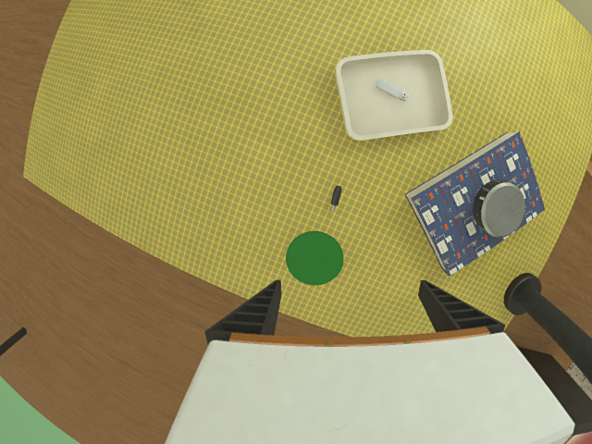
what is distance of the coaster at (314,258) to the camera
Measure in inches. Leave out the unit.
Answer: 18.0
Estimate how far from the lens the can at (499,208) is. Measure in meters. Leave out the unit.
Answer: 0.344
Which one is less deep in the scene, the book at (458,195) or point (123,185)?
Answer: book at (458,195)
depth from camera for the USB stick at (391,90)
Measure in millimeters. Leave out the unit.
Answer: 374
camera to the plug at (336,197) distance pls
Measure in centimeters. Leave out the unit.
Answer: 42.1
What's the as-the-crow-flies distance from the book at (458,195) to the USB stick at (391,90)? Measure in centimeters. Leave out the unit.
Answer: 18.5
